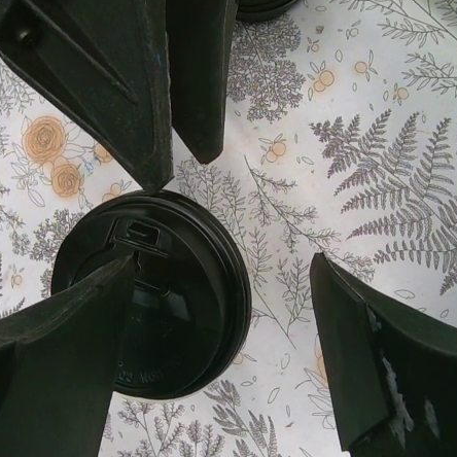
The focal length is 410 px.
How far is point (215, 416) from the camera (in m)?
0.28
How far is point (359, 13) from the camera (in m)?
0.28
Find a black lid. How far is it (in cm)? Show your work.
Pixel: (182, 332)
Edge pixels: (102, 204), (214, 378)
Apparent span = sqrt((214 - 102)^2 + (378 - 204)^2) = 207 px
Real span: about 8.4 cm
Depth = focal length * real span / apparent span = 410 * 8.4 / 207 = 16.6 cm
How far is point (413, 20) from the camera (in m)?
0.28
